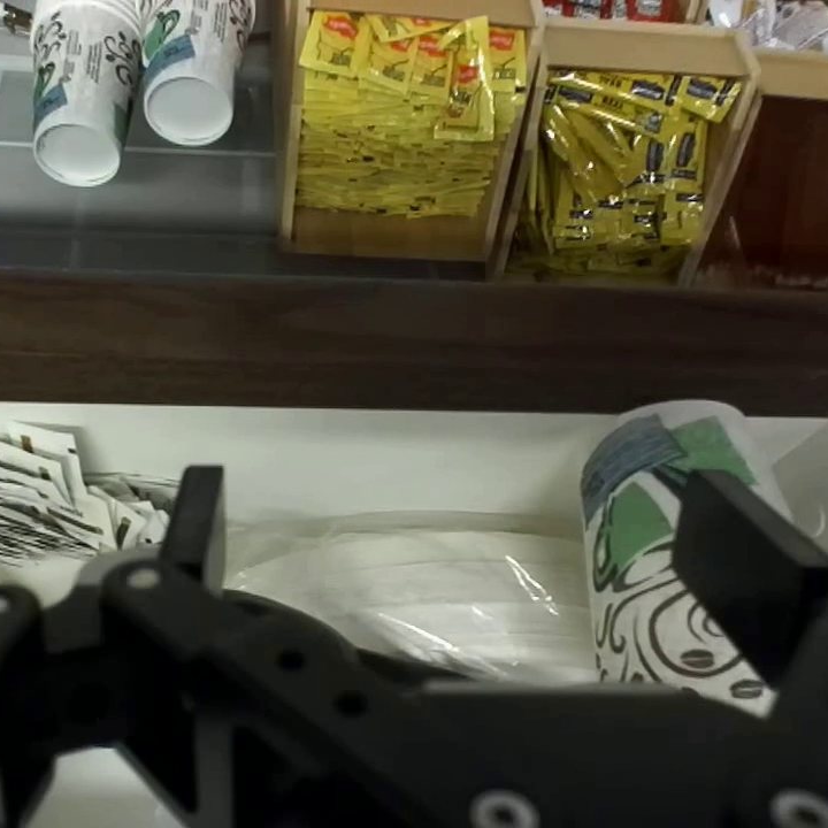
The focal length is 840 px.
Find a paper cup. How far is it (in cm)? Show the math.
Position in the image: (204, 70)
Edge pixels: (145, 73), (236, 73)
Span in pixels = 236 - 145 = 91 px
Actual span: about 6.0 cm
Distance from the camera = focal length * actual span / span in pixels = 840 * 6.0 / 91 = 55.4 cm
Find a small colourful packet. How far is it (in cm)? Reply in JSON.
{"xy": [336, 41], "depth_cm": 54.5}
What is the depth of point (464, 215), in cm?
64.3
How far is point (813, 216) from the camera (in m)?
0.682
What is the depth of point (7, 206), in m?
0.722
